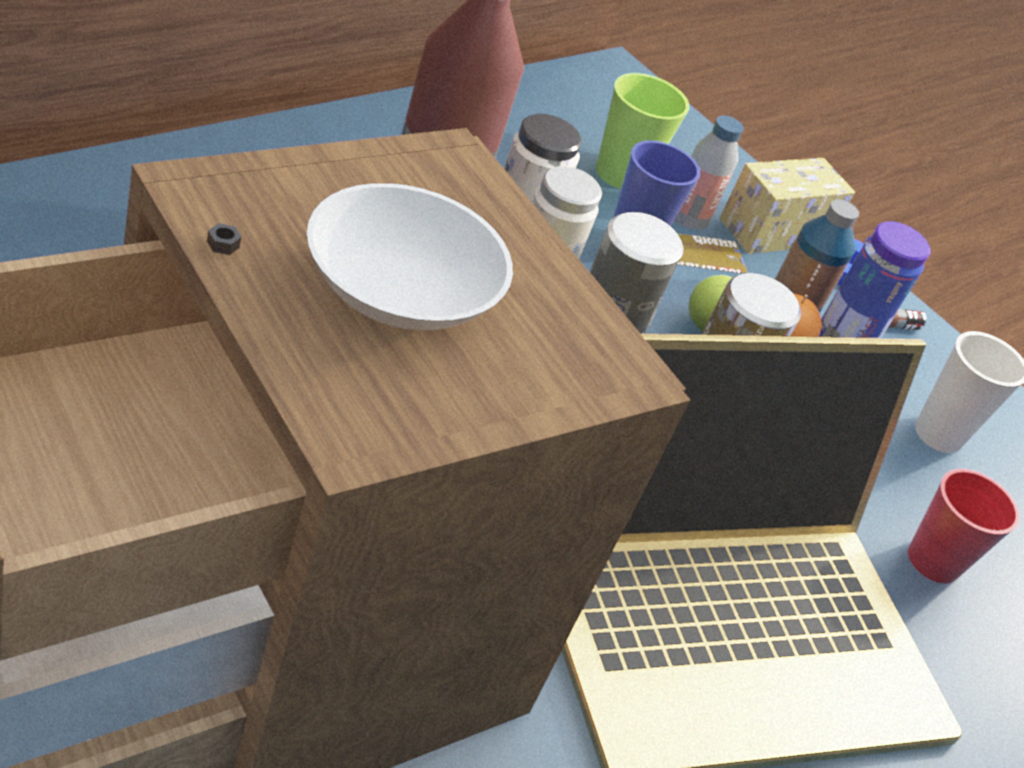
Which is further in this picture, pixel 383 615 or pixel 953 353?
pixel 953 353

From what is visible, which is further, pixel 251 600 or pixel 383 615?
pixel 251 600

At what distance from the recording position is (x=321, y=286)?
76.2 cm

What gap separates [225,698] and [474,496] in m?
0.293

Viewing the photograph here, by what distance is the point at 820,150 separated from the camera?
11.397ft

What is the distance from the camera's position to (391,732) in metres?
0.891

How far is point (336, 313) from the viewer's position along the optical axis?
0.749 meters

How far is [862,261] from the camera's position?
134.6 cm

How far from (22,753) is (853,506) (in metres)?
0.730

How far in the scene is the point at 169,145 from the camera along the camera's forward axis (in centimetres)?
135.7

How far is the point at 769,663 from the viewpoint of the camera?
1076 millimetres

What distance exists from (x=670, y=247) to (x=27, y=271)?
0.664 metres

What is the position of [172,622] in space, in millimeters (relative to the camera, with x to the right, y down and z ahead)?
(-204, 143, 822)

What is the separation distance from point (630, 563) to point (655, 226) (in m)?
0.347

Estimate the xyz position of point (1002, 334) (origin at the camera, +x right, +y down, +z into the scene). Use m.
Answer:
(1.111, -0.112, 3.097)

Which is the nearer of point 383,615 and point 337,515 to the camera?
point 337,515

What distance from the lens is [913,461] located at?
4.341 ft
